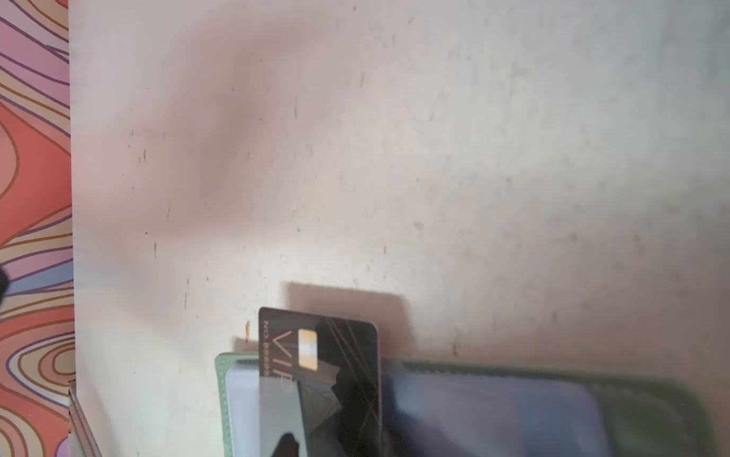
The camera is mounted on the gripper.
In the depth comparison of the spot at pixel (x=280, y=306) and the dark credit card at (x=343, y=351), the closer one is the dark credit card at (x=343, y=351).
Looking through the camera, the spot at pixel (x=407, y=113) is about 0.096 m away.
The distance between the lens and the spot at pixel (x=399, y=407) is 0.094 m.
In this image, the depth of the spot at pixel (x=76, y=337) is roughly 0.437 m.
Looking at the spot at pixel (x=321, y=303) and the spot at pixel (x=63, y=102), the one further back is the spot at pixel (x=63, y=102).
Seen from the camera, the spot at pixel (x=296, y=285) lies at a depth of 0.127 m.
